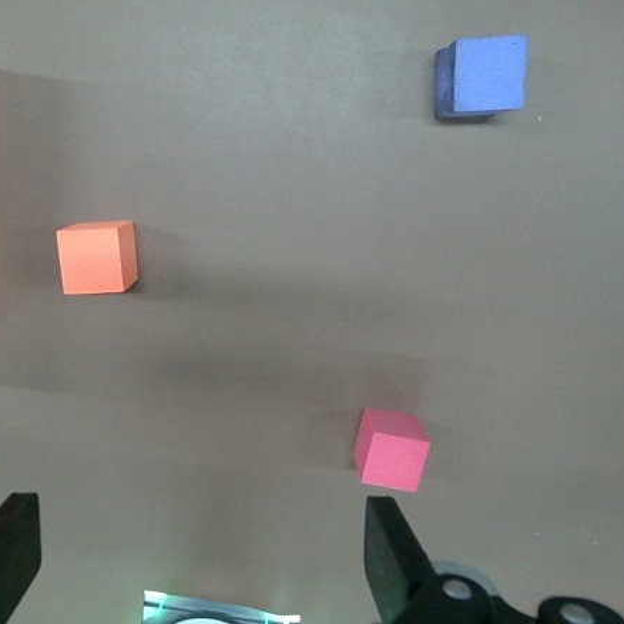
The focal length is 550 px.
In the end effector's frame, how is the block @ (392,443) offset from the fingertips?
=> Right 6.4in, down 4.5in and forward 14.9in.
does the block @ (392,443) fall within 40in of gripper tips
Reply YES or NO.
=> YES.
